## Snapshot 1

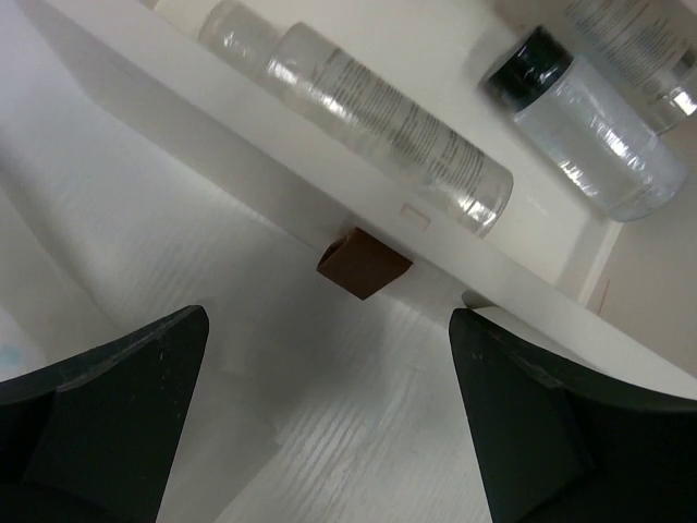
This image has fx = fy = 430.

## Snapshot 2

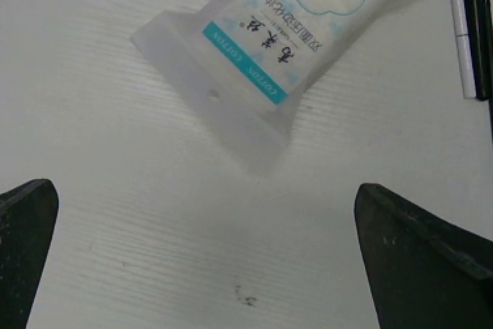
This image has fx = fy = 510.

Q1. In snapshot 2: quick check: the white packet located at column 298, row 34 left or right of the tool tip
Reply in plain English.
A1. Right, as far as I can tell.

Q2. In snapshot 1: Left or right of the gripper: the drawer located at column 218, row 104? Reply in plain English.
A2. From what I can see, left.

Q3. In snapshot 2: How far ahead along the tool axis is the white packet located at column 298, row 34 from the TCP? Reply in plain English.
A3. 14.1 cm forward.

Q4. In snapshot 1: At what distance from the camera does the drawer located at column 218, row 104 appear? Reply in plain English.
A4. Estimated at 9.8 cm.

